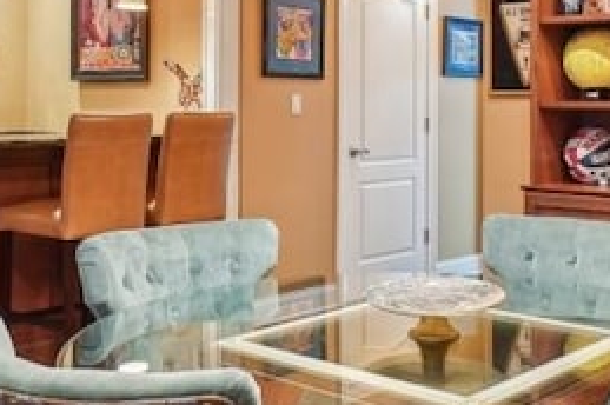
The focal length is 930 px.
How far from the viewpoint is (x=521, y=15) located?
18.2ft

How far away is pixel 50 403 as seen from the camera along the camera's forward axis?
3.59ft

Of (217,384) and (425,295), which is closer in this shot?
(217,384)

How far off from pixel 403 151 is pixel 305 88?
0.96 m

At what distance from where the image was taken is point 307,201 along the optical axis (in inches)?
211

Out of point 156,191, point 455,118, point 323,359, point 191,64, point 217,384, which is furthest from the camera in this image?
point 455,118

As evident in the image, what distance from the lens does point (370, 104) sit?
5.70 meters

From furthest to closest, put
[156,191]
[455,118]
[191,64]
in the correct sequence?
[455,118]
[191,64]
[156,191]

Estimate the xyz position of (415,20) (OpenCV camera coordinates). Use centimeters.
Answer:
(72, -119, 594)

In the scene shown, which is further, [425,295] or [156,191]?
[156,191]

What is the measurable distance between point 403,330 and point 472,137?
449cm

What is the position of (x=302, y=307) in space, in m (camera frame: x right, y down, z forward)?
(0.00, 0.26, 2.45)

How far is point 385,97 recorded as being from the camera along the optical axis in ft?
19.0

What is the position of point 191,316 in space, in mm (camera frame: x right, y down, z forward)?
(-276, 275, 2352)

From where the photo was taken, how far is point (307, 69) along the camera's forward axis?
17.3 ft

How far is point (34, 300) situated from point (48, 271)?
0.15m

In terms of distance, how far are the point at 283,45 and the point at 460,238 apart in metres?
2.22

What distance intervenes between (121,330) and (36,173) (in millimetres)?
2343

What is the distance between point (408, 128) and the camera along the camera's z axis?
235 inches

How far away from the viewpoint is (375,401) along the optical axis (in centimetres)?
175

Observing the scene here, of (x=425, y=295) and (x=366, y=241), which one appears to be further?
(x=366, y=241)

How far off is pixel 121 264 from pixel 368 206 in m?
3.45

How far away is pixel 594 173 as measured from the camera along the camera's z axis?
3.66 m
